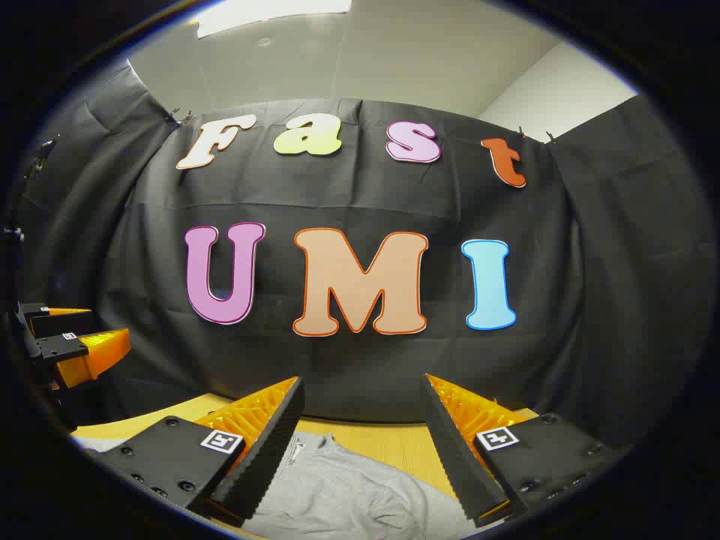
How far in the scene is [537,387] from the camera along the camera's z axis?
21.24 inches

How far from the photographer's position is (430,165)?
71.4 centimetres

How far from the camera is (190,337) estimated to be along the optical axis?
0.584 metres

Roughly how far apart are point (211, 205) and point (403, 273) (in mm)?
621

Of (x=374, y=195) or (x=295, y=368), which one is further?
(x=374, y=195)

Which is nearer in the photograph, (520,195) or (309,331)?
(309,331)

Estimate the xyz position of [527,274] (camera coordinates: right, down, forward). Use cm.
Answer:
(53.6, 1.4, 63.7)

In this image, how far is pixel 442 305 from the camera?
0.625 m

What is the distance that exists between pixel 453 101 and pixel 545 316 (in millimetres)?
2213

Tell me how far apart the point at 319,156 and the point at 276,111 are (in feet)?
1.135

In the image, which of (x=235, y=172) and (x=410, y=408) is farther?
(x=235, y=172)

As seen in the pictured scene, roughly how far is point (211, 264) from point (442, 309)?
26.64 inches

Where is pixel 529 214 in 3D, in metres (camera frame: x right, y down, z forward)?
(0.613, -0.231, 0.694)

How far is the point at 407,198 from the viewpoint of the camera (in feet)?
2.234

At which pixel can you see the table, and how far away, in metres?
[397, 442], 0.455 metres

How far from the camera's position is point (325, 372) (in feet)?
1.947

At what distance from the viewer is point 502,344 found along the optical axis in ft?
1.896

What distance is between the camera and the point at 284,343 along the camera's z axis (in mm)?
603
